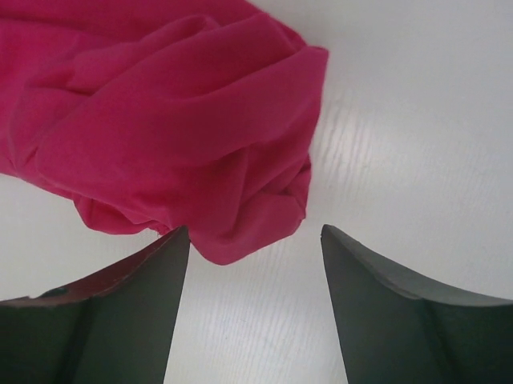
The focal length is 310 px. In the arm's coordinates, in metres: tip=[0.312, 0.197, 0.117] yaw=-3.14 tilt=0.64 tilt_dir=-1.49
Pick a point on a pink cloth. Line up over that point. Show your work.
Pink cloth: pixel (163, 114)
Going straight down, the gripper lands at: (260, 204)
Offset right in the picture ~ -0.048 m
Offset up in the picture ~ 0.055 m
Picture right, in the arm's axes = (cos(yaw), sin(yaw)) = (cos(-3.14), sin(-3.14)) = (-1.000, -0.002)
Picture up, in the arm's axes = (-sin(yaw), cos(yaw)) = (0.002, -1.000)
Move = offset right * picture right + offset up * picture up = -0.048 * (-1.000, -0.002) + 0.055 * (0.002, -1.000) = (0.048, -0.055) m
New position = tip + move = (0.312, 0.197) + (0.048, -0.055) = (0.360, 0.142) m
Distance to move = sqrt(0.048**2 + (-0.055)**2) = 0.073 m
Lined up already (within 0.02 m)? 0.073 >= 0.02, so no
